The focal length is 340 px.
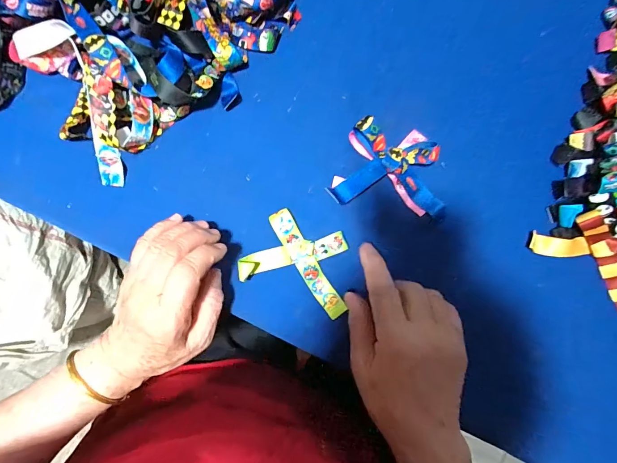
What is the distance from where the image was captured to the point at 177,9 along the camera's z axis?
33.6cm

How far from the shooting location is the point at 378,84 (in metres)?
0.39

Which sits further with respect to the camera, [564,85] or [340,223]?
[564,85]

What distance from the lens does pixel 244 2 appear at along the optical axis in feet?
1.15

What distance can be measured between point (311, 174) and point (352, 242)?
0.08m

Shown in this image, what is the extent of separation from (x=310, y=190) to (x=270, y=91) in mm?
117

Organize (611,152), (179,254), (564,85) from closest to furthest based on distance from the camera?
(179,254), (611,152), (564,85)

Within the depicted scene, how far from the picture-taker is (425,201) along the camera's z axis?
0.36 metres

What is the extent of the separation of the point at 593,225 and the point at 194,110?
429 mm

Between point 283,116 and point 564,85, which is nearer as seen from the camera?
point 283,116

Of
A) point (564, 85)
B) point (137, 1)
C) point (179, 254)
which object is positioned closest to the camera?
point (179, 254)

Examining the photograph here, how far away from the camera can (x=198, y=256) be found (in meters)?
0.27

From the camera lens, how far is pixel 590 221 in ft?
1.17

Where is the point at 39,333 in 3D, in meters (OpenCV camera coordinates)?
(-0.629, 0.239, 0.776)

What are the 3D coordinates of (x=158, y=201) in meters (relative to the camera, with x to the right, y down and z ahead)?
(-0.152, -0.031, 0.340)

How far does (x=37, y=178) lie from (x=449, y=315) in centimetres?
41.2

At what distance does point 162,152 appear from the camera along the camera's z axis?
34.6cm

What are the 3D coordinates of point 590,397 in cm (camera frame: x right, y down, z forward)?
(42.1, 24.9, 51.6)

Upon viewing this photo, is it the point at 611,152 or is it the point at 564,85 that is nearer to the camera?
the point at 611,152

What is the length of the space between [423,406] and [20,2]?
18.52 inches

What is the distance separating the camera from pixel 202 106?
35.4cm

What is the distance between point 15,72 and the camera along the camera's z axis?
13.20 inches

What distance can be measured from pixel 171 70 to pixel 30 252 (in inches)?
28.08
